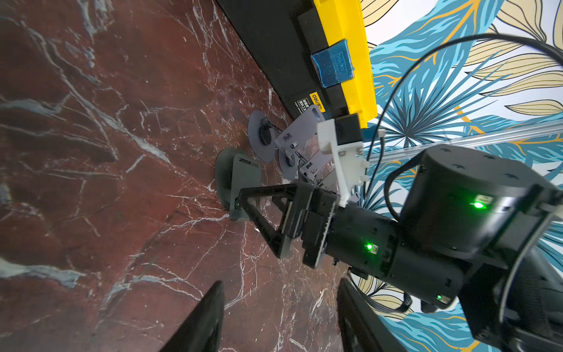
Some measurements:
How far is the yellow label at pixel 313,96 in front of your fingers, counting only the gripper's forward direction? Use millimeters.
~363mm
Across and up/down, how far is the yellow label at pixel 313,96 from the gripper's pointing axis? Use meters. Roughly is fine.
Right by 0.07m / up by 0.04m
